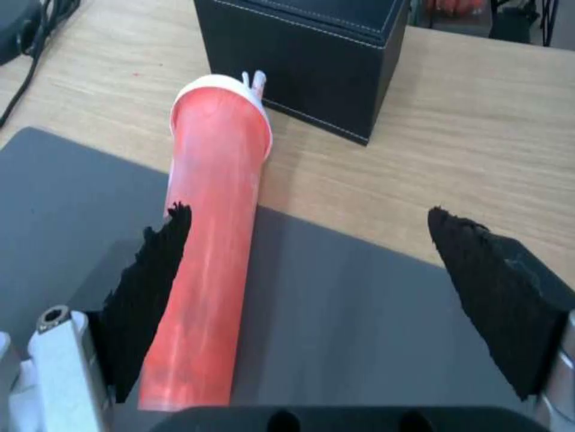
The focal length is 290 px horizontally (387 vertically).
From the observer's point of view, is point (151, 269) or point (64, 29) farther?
point (64, 29)

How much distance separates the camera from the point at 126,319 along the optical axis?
0.080 metres

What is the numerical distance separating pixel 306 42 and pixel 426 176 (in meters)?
0.154

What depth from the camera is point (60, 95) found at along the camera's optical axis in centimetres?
37.2

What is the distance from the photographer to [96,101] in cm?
36.5

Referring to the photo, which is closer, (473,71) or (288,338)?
(288,338)

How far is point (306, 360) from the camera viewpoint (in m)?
0.223

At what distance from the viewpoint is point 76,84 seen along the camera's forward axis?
38.2 cm

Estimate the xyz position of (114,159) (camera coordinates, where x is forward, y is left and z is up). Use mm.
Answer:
(323, 193, 46)

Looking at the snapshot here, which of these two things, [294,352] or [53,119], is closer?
[294,352]

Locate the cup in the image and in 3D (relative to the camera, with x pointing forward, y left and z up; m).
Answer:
(209, 240), at (0.200, 0.053, -0.013)

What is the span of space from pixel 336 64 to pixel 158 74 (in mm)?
246

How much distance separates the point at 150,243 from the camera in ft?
0.304

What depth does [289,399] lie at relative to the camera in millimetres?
213

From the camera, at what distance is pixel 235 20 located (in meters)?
0.287

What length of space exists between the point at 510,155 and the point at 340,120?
0.580 ft

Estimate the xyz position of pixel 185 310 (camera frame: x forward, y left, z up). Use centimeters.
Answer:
(18.5, 6.5, -4.5)

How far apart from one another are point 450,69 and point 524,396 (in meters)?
0.356
